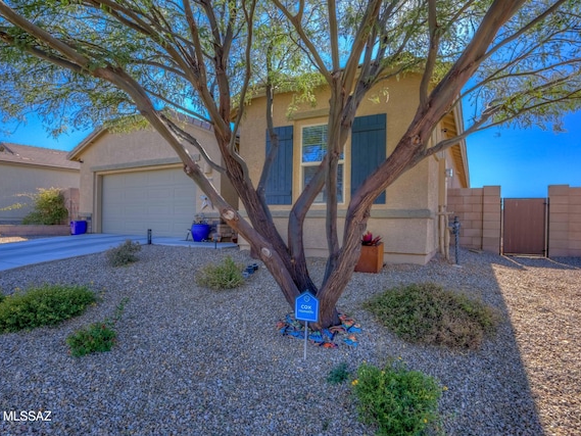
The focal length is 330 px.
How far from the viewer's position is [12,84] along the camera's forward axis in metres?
4.60

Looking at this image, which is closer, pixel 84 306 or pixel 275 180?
pixel 84 306

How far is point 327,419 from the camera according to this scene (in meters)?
2.48

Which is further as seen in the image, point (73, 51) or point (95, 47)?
point (95, 47)

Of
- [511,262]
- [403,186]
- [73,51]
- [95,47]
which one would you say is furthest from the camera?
[511,262]

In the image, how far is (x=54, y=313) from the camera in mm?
4018

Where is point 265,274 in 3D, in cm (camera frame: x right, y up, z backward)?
(-41, -95, -554)

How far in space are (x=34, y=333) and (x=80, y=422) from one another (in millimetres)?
1930

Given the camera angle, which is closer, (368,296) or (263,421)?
(263,421)

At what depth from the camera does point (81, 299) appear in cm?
439

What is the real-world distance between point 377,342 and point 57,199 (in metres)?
14.4

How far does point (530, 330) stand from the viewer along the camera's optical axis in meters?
3.78

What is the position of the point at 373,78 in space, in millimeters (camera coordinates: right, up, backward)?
(960, 1623, -3823)

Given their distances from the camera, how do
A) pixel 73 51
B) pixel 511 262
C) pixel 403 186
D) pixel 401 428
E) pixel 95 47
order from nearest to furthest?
1. pixel 401 428
2. pixel 73 51
3. pixel 95 47
4. pixel 403 186
5. pixel 511 262

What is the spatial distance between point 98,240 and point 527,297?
10599mm

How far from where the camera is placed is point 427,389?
7.97 ft

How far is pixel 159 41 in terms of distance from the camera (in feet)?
12.2

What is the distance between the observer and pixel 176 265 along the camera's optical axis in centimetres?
608

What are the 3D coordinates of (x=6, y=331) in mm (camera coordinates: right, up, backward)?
(-3299, -1318, -3809)

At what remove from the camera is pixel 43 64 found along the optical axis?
175 inches

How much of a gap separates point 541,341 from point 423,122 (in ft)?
8.85

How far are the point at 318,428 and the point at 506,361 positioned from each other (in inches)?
80.2

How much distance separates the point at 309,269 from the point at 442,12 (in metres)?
4.23
